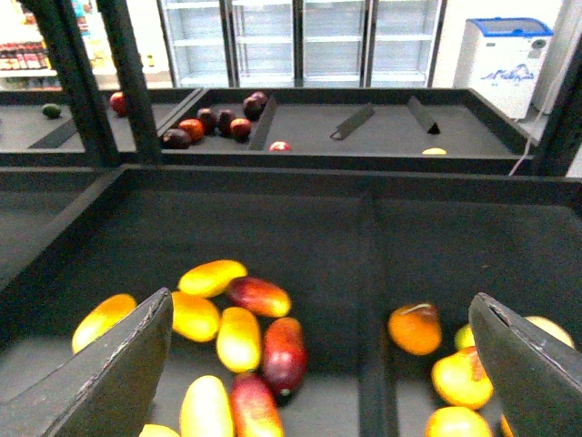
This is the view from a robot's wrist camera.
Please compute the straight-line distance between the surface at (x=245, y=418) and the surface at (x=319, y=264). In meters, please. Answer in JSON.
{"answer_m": 0.371}

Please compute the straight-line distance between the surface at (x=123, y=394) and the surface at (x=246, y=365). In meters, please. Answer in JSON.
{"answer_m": 0.462}

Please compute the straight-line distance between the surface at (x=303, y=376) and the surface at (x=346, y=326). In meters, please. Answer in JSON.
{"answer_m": 0.120}

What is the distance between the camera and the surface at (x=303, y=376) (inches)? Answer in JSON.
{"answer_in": 20.9}

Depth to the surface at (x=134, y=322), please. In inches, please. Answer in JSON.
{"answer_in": 3.2}

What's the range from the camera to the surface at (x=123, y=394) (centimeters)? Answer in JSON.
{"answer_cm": 7.5}

